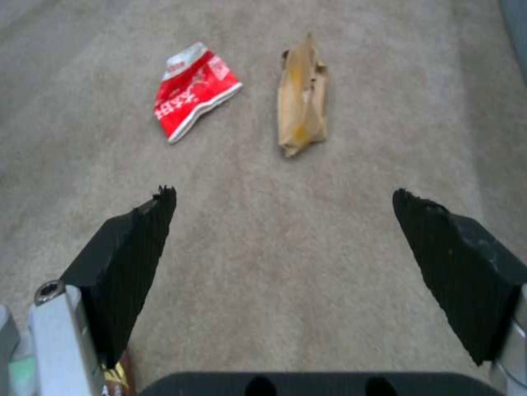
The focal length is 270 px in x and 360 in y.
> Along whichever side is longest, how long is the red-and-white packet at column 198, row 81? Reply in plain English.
Measured along its longest side, the red-and-white packet at column 198, row 81 is about 14.9 cm.
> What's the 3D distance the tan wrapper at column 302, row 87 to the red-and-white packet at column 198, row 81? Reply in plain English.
The segment joining the tan wrapper at column 302, row 87 and the red-and-white packet at column 198, row 81 has a length of 19.2 cm.
